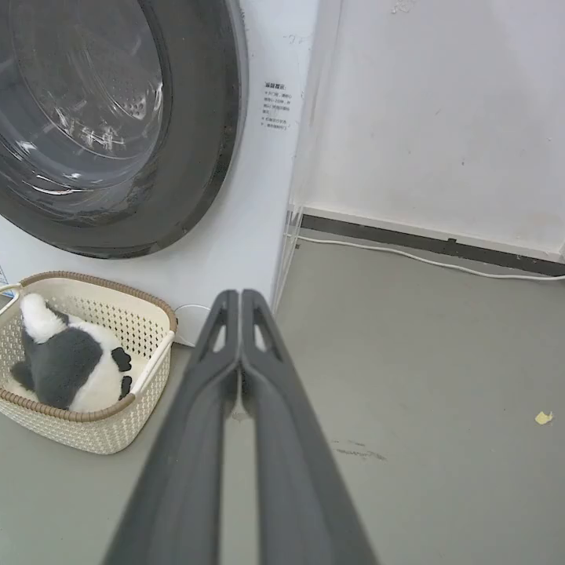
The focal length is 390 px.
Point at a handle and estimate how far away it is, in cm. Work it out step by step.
Location: (147, 375)
Opposite edges: (133, 394), (174, 333)
Span in the image = sqrt((174 - 133)**2 + (394 - 333)**2) = 73 px
True span ~ 10.1 cm
Distance from the camera = focal length * true span / span in the image = 390 * 10.1 / 73 = 54.0 cm
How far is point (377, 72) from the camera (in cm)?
81.9
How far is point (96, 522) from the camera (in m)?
0.510
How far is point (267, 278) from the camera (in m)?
0.556
